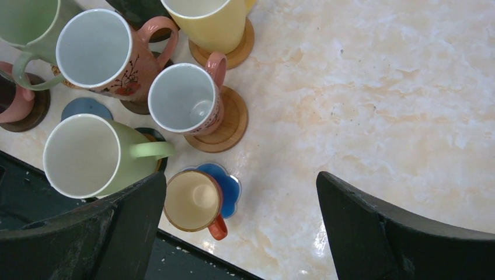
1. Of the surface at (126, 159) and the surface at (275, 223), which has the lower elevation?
surface at (275, 223)
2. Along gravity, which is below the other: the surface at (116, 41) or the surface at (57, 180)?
surface at (116, 41)
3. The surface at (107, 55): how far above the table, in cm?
6.9
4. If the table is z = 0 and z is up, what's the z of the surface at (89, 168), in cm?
6.9
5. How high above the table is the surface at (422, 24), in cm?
0.0
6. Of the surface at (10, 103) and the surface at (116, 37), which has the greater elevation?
surface at (116, 37)
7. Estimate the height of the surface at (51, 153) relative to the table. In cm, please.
10.2
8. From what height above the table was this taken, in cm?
32.2
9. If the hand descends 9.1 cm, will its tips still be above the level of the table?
yes
